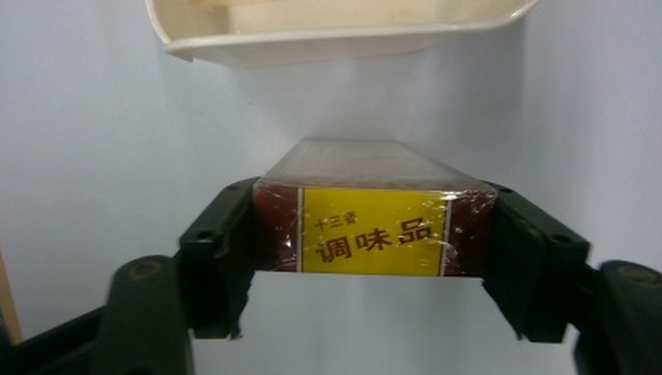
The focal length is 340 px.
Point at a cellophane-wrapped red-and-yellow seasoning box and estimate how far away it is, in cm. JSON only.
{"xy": [369, 211], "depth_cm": 7.8}
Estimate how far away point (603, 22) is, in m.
0.18
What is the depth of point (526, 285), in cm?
7.1
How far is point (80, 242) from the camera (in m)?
0.22
